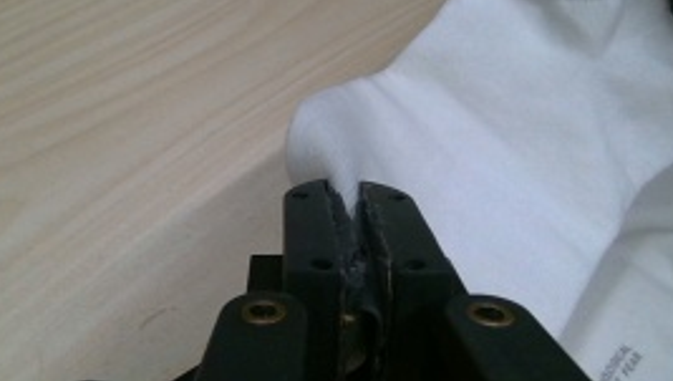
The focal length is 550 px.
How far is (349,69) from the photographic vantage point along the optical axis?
0.769ft

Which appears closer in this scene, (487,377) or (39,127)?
(487,377)

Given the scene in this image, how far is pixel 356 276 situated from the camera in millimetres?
89

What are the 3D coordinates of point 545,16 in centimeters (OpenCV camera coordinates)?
(6.1, -5.1, 16.6)

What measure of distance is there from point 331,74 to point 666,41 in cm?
11.8

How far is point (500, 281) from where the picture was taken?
0.421 feet

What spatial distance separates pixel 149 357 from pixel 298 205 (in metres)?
0.088

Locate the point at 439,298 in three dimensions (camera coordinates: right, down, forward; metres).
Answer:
(0.014, 0.015, 0.078)

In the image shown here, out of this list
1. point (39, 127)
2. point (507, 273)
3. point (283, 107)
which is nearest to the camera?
point (507, 273)

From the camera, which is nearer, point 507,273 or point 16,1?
point 507,273

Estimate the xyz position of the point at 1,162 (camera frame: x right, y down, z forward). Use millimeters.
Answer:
(-113, -9, 176)

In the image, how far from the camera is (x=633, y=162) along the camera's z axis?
0.159 m

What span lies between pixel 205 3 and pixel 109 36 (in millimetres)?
45

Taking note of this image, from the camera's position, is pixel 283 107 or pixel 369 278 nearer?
pixel 369 278

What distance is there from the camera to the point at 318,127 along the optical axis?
4.49 inches

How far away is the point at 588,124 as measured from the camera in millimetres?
156

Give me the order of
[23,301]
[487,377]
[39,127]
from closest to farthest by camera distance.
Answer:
[487,377], [23,301], [39,127]

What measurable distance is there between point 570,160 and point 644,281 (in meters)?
0.078

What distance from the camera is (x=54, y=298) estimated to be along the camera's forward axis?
6.15 inches

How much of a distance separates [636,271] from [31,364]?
20.2 centimetres

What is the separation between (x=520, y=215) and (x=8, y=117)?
17.1 centimetres

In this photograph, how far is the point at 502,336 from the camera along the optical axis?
6.8cm

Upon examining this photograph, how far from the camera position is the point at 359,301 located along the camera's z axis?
0.278ft
